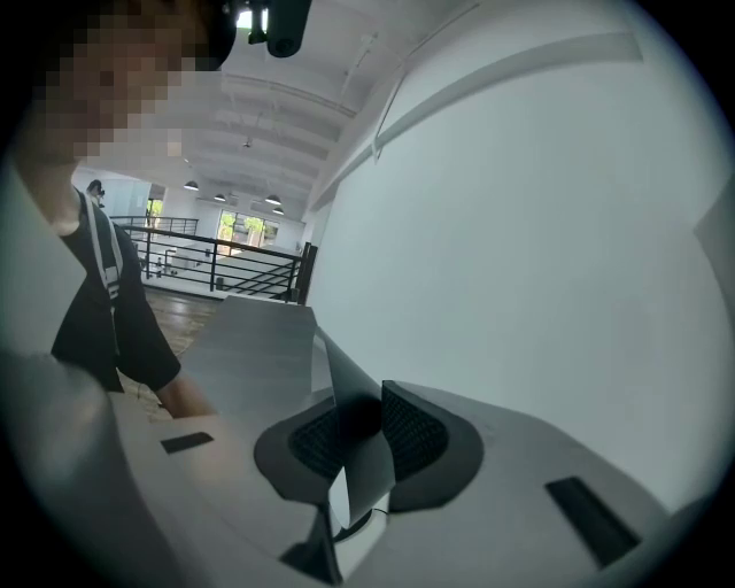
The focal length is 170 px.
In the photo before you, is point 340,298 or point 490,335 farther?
point 340,298

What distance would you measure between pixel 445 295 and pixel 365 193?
31.94 inches

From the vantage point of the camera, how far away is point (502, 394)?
20.8 cm

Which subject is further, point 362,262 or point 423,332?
point 362,262

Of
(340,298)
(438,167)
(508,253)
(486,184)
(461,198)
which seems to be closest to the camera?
(508,253)

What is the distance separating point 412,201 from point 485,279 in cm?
35.8

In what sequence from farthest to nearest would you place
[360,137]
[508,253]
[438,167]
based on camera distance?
[360,137], [438,167], [508,253]

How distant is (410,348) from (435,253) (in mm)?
241

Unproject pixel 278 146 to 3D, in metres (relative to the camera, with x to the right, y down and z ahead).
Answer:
(-2.029, -3.245, 2.817)

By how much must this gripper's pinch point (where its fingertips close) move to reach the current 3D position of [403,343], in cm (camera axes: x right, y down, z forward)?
(9.2, 7.8, 32.9)

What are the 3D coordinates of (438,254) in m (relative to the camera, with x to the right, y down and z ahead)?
(0.159, -0.094, 0.386)

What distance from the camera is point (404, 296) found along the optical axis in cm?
46.8

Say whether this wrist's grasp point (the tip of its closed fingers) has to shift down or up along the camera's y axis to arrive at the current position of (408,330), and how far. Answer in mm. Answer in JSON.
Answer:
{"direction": "down", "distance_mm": 40}

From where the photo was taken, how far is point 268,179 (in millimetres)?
4132

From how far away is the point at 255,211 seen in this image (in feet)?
16.347

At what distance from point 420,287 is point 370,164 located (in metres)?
0.952

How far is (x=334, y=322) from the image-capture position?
37.57 inches

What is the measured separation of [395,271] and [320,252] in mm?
1398

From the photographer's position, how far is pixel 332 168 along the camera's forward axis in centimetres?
207.1

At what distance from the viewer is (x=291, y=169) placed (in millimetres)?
3700

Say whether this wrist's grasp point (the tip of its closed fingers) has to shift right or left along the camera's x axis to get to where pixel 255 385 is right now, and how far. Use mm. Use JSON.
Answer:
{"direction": "left", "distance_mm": 471}

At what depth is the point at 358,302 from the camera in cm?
72.0

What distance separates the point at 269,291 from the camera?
232.6cm

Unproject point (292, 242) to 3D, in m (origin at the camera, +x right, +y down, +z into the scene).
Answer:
(-2.752, -1.792, 5.589)

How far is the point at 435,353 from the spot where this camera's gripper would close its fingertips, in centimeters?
28.8

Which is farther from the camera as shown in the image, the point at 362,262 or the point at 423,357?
the point at 362,262

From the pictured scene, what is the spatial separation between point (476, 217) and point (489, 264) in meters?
0.109
